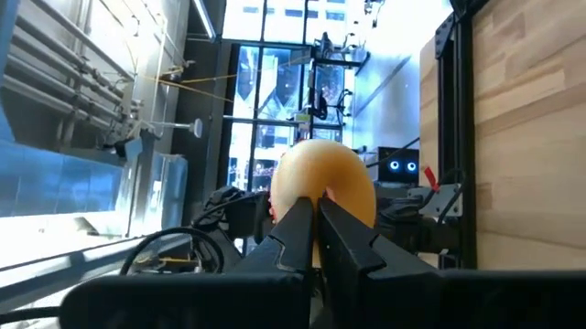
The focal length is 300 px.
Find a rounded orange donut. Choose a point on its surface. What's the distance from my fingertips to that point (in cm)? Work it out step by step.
Where the fingertips would meet: pixel (320, 212), depth ≈ 10.9 cm
Rounded orange donut: pixel (322, 186), depth ≈ 11.0 cm
Ahead = object depth − fingertip depth = 11.0 − 10.9 = 0.1 cm
Right of the fingertips ≈ 0.1 cm
Down from the fingertips ≈ -0.9 cm
Straight-line distance = √(ahead² + right² + down²) = √(0.1² + 0.1² + (-0.9)²) = 0.9 cm
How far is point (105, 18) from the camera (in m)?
2.972
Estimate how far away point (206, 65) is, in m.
4.614
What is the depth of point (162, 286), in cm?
3.5
